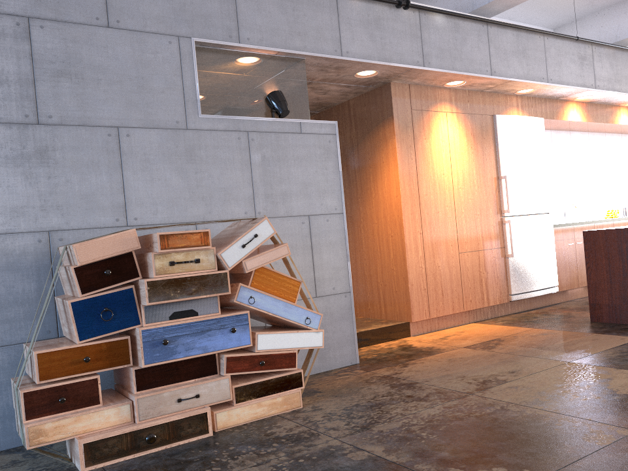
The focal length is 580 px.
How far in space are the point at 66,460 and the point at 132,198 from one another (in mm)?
1747

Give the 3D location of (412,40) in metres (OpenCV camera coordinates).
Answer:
(0.96, -1.91, 5.66)

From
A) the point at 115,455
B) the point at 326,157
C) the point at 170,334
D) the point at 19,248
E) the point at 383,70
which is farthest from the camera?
the point at 383,70

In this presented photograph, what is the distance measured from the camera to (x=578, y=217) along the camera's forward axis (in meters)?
9.16

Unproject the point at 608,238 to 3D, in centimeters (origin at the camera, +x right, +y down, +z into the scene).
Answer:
(298, 3, 578)

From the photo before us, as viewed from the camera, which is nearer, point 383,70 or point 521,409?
point 521,409

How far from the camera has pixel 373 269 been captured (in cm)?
658

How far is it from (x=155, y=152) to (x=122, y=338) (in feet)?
4.82

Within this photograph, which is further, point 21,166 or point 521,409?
point 21,166

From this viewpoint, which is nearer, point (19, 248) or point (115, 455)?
point (115, 455)

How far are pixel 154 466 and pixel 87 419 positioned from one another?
47 centimetres

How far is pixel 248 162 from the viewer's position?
4623 millimetres

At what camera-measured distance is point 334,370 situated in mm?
4908

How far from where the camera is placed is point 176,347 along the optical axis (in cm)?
346

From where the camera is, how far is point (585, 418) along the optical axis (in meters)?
3.12

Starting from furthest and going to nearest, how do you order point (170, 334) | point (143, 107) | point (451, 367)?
point (451, 367) > point (143, 107) > point (170, 334)

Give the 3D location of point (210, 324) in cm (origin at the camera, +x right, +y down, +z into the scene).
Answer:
(-64, 55, 358)

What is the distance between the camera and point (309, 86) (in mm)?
6032

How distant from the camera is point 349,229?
691 cm

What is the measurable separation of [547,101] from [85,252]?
6432mm

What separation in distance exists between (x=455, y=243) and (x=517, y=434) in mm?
3688

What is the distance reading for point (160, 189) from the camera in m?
4.23

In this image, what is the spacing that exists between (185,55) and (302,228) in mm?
1628
